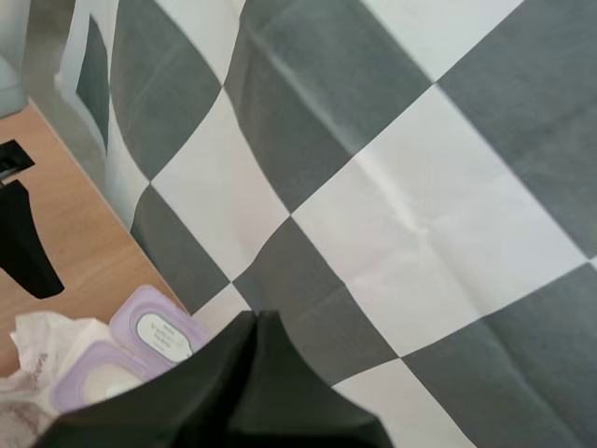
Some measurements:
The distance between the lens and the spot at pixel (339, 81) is 28 cm.
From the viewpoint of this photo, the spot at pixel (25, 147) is 46 cm away.
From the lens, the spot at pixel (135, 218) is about 48 cm away.
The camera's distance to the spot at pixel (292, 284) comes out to 36 cm.
